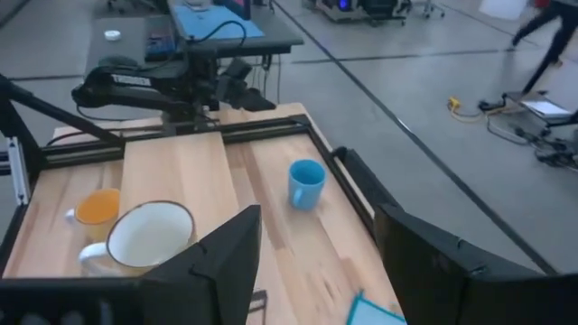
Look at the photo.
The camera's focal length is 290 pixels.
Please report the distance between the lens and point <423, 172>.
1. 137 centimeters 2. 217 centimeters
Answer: 2
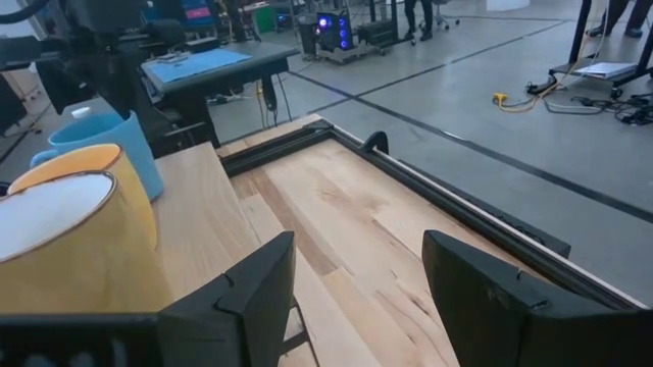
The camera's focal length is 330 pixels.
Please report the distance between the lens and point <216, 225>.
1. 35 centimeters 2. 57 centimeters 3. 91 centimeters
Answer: 1
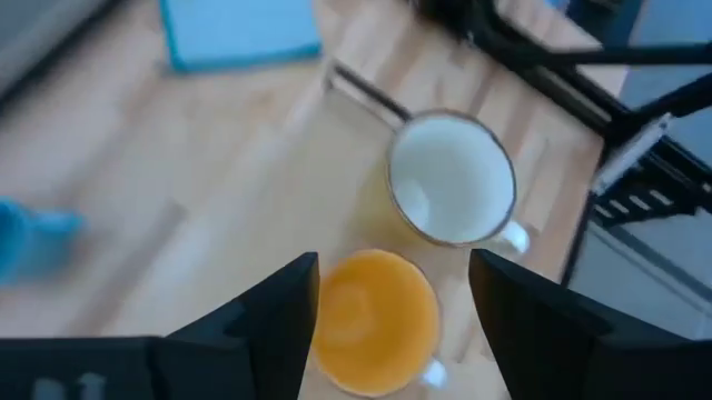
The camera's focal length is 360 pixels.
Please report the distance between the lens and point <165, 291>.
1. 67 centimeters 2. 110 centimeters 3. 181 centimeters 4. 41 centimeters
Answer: 4
